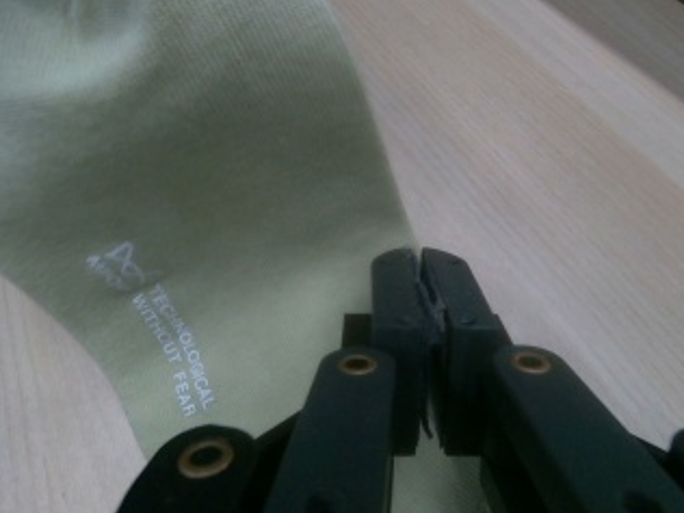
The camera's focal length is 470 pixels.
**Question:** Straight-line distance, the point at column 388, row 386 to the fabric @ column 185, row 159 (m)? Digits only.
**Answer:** 0.078

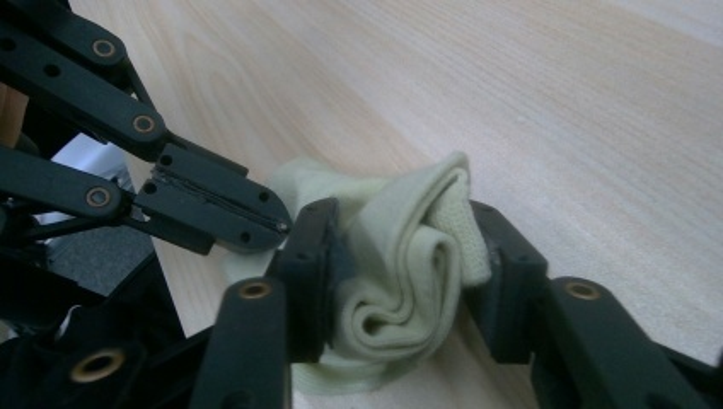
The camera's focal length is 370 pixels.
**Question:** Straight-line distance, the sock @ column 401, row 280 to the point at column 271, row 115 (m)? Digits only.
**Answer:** 0.121

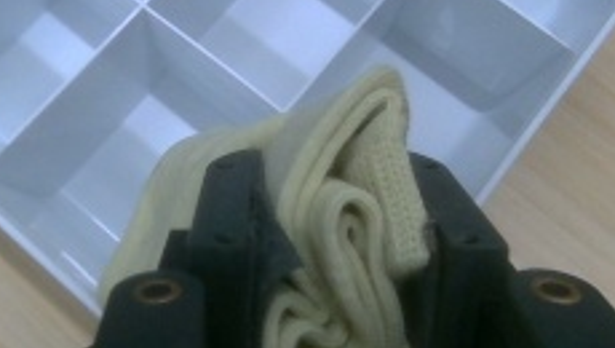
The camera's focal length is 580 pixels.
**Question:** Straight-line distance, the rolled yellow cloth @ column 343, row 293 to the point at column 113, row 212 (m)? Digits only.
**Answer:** 0.169

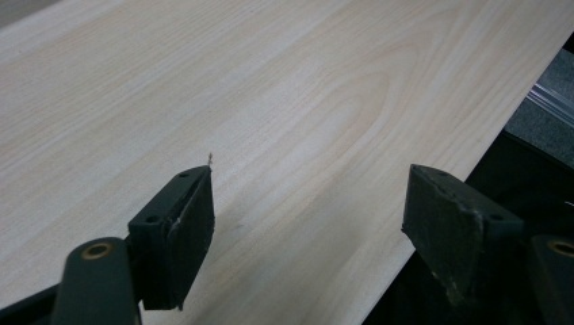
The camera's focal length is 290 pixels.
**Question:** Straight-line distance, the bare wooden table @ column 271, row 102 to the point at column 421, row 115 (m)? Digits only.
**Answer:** 0.076

